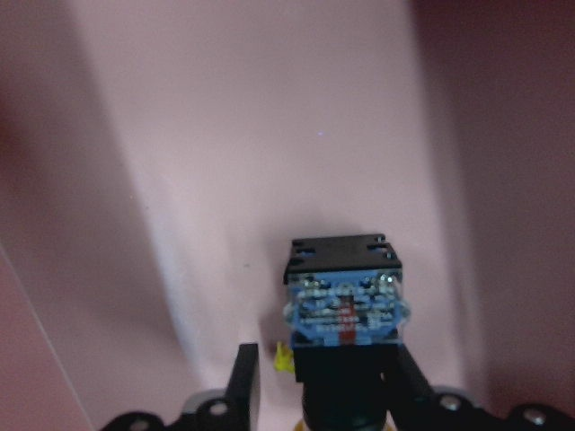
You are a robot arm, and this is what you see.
Q1. Estimate depth: the spot at pixel (224, 328). (in inches)
A1. The depth is 6.2 inches.

Q2. Distance from camera: which is greater, the spot at pixel (351, 344) or the spot at pixel (113, 170)?
A2. My answer is the spot at pixel (113, 170).

Q3. How far is the spot at pixel (417, 135) from where the picture was taken (inches)?
A3. 5.2 inches, roughly.

